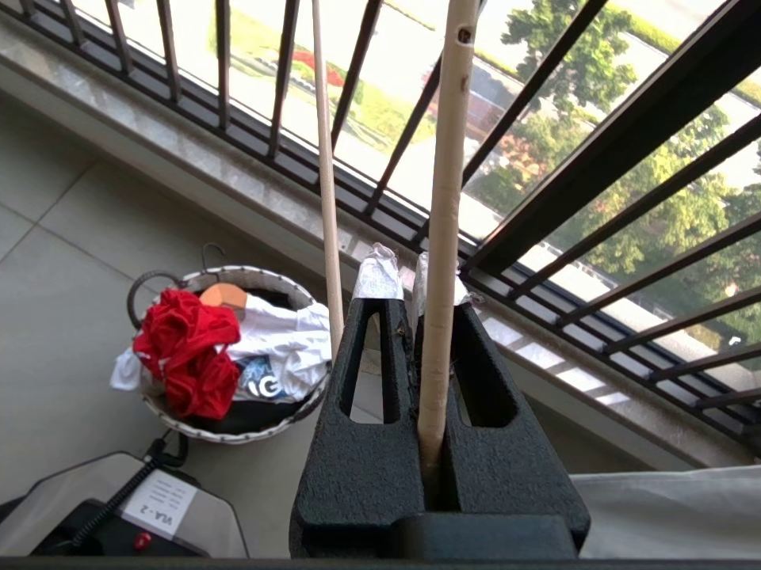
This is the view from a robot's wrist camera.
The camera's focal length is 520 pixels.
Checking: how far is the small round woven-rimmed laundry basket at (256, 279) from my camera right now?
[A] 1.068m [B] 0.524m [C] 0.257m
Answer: [A]
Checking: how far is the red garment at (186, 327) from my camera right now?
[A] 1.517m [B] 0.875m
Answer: [B]
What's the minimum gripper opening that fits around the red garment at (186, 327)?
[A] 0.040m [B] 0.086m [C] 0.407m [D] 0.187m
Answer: [D]
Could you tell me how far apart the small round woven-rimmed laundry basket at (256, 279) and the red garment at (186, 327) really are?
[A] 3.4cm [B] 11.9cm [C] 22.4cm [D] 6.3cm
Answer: [C]
